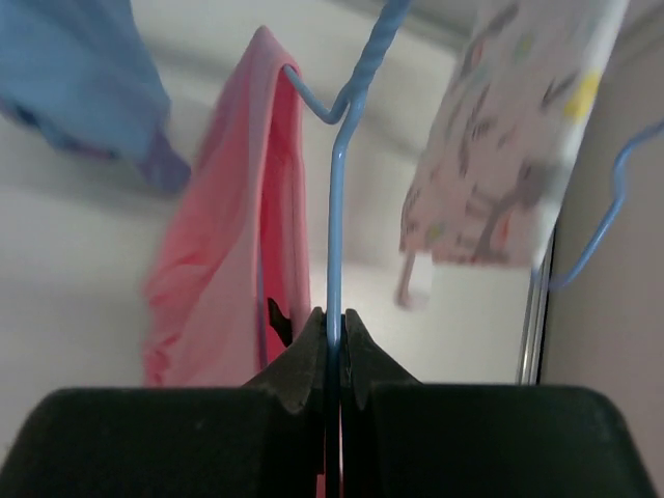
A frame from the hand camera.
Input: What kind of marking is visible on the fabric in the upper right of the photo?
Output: The fabric bears a scattered print that includes an animal-like figure.
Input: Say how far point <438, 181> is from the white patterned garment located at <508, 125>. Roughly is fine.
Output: 4 inches
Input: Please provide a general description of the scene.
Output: A black gripper at the bottom of the view is positioned around a thin blue item that resembles part of a clothes hanger. Several pieces of fabric are visible beyond it, including a pink one, a blue one and a pale one with a printed design. The background consists of plain, light-coloured surfaces, and much of the image is blurred.
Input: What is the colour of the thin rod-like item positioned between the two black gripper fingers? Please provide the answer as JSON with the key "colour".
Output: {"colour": "blue"}
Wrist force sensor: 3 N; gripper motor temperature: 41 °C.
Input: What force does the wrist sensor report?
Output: The wrist force sensor reports 3 N.
